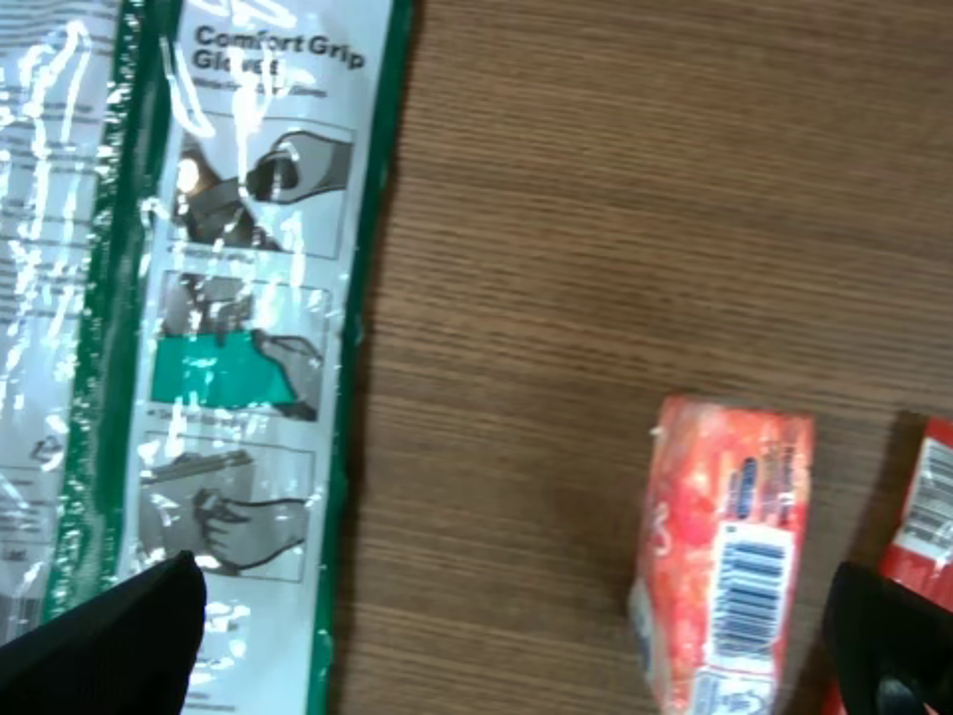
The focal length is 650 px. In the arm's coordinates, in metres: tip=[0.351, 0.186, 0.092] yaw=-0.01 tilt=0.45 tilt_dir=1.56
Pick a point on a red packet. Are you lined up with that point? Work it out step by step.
Red packet: pixel (950, 519)
Going straight down, the gripper lands at: (514, 478)
Gap right in the picture ≈ 0.123 m
Gap up in the picture ≈ -0.008 m
Picture right, in the arm's axes = (cos(yaw), sin(yaw)) = (cos(-0.01), sin(-0.01)) = (1.000, -0.010)
Picture up, in the arm's axes = (-sin(yaw), cos(yaw)) = (0.010, 1.000)
Move = gap right * picture right + gap up * picture up = 0.123 * (1.000, -0.010) + (-0.008) * (0.010, 1.000) = (0.123, -0.009) m
New position = tip + move = (0.351, 0.186) + (0.123, -0.009) = (0.474, 0.177) m
Length of the move = sqrt(0.123^2 + (-0.009)^2) = 0.123 m
Lined up (within 0.02 m)? 0.123 >= 0.02, so no
